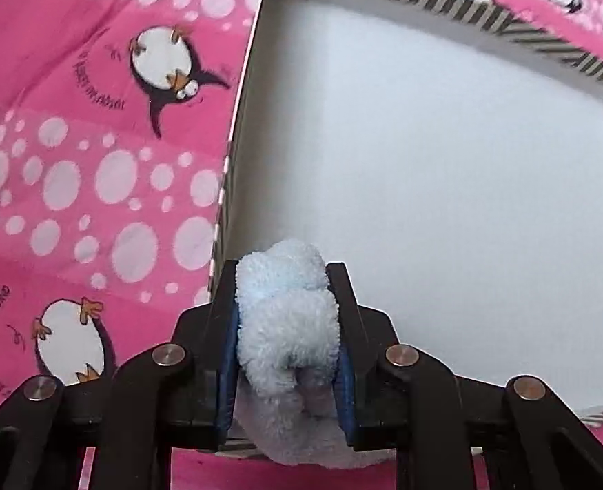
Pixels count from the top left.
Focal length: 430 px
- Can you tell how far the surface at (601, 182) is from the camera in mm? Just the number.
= 237
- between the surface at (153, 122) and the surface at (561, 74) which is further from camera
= surface at (561, 74)
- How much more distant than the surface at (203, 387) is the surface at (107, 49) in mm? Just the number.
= 100
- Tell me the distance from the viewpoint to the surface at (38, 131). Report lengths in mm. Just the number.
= 159
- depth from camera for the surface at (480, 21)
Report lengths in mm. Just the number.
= 211
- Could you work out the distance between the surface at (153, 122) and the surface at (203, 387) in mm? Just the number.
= 139
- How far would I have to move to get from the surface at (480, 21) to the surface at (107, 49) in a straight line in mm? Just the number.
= 210
